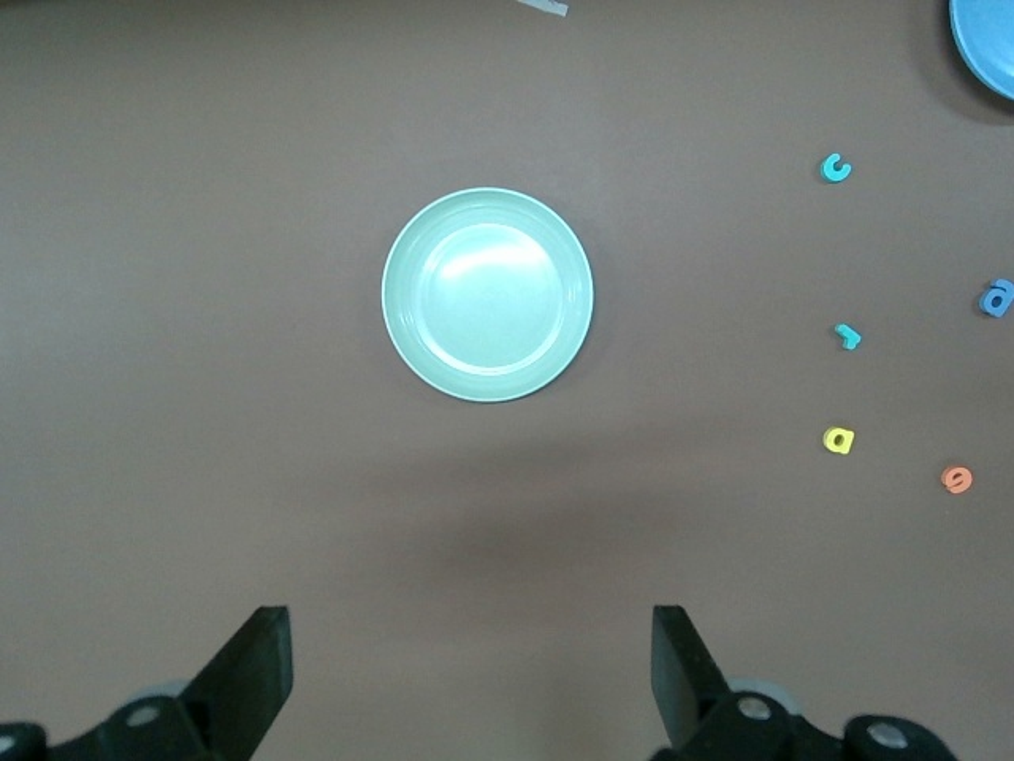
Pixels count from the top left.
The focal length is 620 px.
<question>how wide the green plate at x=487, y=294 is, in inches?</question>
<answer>7.7 in wide.</answer>
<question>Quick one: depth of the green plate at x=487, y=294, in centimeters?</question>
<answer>I'd say 58.5 cm.</answer>
